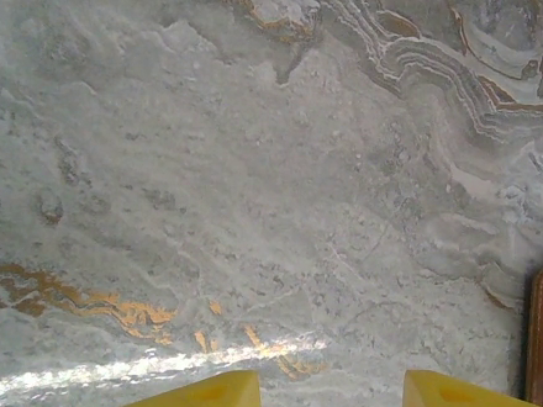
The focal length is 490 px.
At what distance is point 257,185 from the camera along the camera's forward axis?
130 millimetres

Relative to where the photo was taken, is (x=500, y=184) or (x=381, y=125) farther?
(x=500, y=184)

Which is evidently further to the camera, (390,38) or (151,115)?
(390,38)

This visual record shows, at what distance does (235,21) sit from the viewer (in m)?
0.120

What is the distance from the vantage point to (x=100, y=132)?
0.365 feet

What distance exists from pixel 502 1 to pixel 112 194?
0.140 m

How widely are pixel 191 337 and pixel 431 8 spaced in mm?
119

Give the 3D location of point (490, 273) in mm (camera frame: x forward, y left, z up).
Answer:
(182, -86, -27)

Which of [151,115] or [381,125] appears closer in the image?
[151,115]

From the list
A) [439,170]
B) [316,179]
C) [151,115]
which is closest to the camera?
[151,115]

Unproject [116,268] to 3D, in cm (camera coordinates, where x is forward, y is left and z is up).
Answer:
(11.8, 3.6, -1.5)

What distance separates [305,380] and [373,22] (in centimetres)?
11.0

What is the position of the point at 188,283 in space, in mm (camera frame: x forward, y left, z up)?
(127, 21, -20)

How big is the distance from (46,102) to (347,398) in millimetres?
125

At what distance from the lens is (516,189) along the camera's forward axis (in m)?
0.180

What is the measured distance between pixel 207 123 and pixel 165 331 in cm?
5.4

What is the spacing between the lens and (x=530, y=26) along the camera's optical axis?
167 mm

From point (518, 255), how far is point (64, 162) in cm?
16.9

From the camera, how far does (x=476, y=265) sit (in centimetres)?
17.8

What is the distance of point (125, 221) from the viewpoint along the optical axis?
0.117 metres

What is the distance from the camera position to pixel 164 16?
112 millimetres

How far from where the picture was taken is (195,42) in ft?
0.382

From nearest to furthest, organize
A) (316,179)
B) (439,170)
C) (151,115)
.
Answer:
(151,115), (316,179), (439,170)
